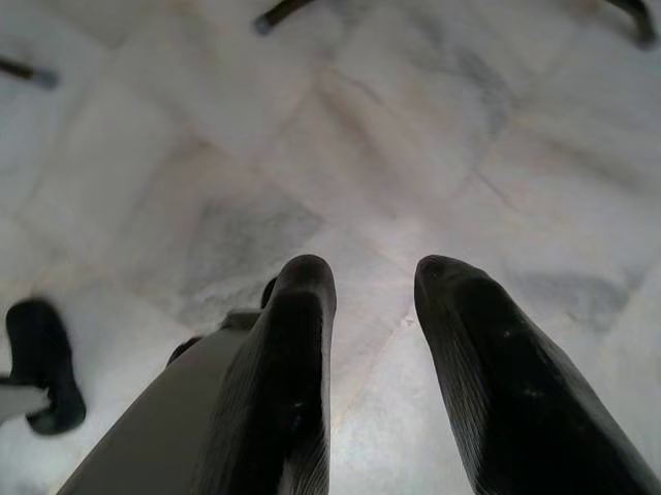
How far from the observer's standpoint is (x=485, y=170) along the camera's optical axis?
25.25 inches

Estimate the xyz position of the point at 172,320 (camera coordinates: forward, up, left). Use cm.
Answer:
(62.2, -11.5, 23.4)

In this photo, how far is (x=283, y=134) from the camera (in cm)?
63.4

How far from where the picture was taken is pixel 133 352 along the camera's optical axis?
2.017 ft

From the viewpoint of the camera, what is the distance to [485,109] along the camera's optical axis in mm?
648

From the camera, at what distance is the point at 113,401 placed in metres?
0.607

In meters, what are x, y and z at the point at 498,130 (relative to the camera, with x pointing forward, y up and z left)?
(0.647, 0.178, -0.266)

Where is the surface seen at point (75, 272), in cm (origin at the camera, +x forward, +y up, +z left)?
(61.6, -4.3, 37.7)

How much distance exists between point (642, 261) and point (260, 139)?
0.633m

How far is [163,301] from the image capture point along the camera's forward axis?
2.041 ft

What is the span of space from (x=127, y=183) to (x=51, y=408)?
1.122ft

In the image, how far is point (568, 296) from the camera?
0.647 metres

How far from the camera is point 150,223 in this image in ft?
2.051

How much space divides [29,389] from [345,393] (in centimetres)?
43.9

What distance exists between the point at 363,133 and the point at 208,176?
0.246 m

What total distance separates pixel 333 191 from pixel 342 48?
227 mm

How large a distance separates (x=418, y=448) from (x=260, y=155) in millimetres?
511

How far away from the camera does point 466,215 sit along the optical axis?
0.638 m
